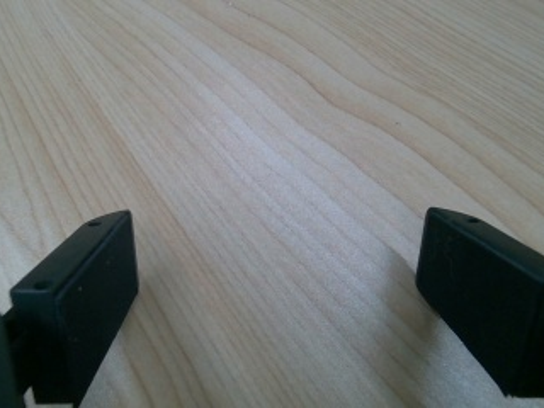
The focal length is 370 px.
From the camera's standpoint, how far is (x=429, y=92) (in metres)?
0.14

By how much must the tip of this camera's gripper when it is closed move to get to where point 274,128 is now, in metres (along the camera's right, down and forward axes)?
(0.000, -0.033, 0.016)

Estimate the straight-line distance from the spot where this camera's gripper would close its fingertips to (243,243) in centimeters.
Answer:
1.2

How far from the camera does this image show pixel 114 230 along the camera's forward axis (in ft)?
0.25

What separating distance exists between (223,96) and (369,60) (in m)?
0.06

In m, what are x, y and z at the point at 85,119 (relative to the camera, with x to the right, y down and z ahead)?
(-0.066, -0.030, 0.126)

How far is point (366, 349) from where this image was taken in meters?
0.10

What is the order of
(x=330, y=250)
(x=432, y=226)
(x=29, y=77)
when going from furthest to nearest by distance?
(x=29, y=77)
(x=330, y=250)
(x=432, y=226)

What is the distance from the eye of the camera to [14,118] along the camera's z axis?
4.89 inches

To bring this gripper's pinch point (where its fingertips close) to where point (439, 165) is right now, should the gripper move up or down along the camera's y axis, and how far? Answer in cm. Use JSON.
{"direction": "up", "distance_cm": 1.9}

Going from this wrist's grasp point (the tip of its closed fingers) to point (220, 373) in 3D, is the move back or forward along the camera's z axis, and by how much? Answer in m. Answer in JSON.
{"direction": "back", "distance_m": 0.022}

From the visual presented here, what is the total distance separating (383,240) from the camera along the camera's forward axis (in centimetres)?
11.1

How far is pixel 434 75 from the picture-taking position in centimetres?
14.7

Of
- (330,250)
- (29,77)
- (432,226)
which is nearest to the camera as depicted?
(432,226)

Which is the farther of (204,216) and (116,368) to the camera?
(204,216)

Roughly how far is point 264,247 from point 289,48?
87 mm

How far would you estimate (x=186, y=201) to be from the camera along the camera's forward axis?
113mm

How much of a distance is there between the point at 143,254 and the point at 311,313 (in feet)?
0.16

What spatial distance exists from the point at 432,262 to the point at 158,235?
0.239 ft

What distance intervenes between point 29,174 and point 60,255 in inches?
2.68

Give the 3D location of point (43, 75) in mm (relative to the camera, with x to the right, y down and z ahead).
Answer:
(-88, -49, 135)

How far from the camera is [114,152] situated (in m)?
0.12

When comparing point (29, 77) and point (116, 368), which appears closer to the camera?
point (116, 368)

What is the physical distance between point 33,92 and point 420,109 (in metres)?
0.14

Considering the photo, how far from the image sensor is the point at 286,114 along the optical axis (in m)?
0.13

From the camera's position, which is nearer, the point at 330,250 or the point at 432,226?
the point at 432,226

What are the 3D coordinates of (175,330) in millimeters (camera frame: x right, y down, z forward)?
(-25, 33, 94)
